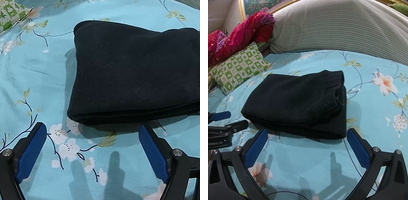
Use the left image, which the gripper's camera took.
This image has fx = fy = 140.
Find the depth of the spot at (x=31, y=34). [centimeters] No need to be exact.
28
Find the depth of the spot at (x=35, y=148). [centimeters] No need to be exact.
9
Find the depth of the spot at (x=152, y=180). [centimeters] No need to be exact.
14
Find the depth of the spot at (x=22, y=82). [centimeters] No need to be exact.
21
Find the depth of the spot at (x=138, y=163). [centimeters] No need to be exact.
15
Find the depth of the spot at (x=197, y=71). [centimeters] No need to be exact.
16
